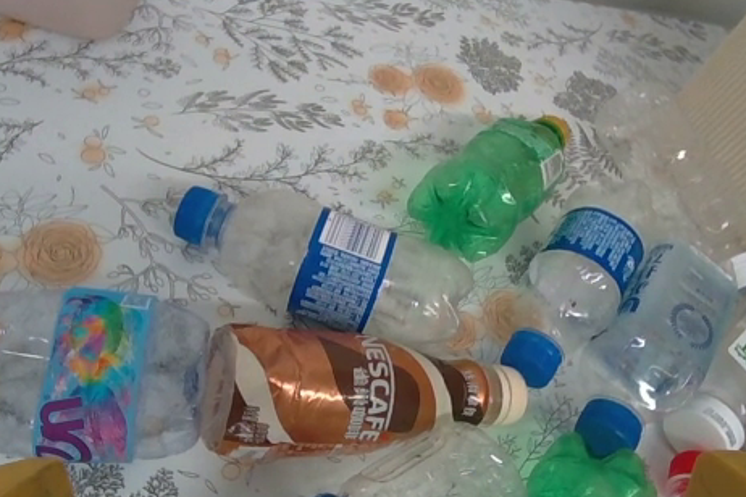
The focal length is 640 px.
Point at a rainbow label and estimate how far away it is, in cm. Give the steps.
Pixel: (102, 331)
Edges: (81, 460), (104, 291)
Apparent size = sqrt((104 - 81)**2 + (460 - 291)**2) = 171 px
Physical size ~ 7.0 cm
Depth = focal length * physical size / apparent size = 640 * 7.0 / 171 = 26.2 cm
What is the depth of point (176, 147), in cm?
38.5
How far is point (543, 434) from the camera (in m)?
0.363
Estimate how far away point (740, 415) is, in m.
0.365
